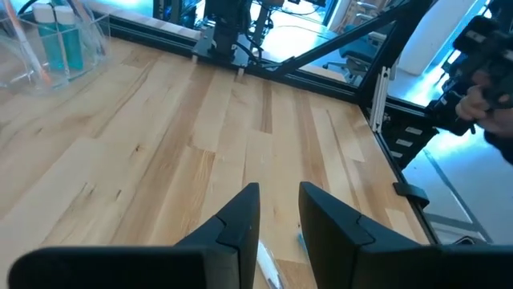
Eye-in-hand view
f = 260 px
Q1. What is the lateral distance, with direction, from the gripper tips to the toothbrush seen at (x=49, y=81)? Roughly is fine.
A1. Left: 13 in

Q2. Report the distance the toothbrush seen at (x=49, y=81) lies ahead of the fingertips along the gripper's heading. Roughly is fine.
A2. About 12 in

